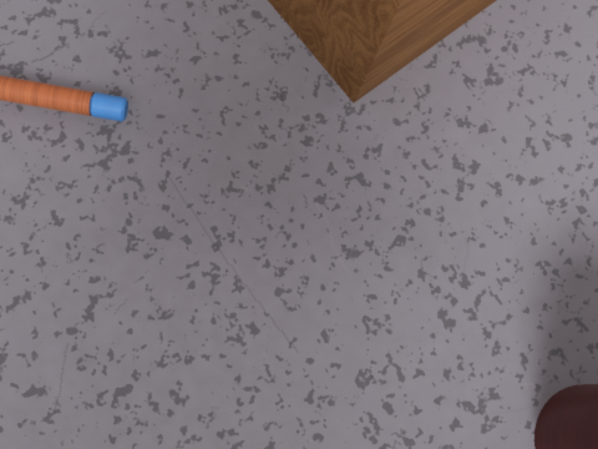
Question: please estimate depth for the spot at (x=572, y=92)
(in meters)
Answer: around 0.323 m

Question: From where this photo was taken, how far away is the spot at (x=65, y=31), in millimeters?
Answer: around 301 mm

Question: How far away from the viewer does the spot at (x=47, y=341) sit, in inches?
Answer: around 10.6 in

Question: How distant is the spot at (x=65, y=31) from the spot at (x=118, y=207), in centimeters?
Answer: around 8.2 cm

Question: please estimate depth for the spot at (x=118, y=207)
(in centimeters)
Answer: around 28.6 cm

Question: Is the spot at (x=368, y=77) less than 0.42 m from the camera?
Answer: yes

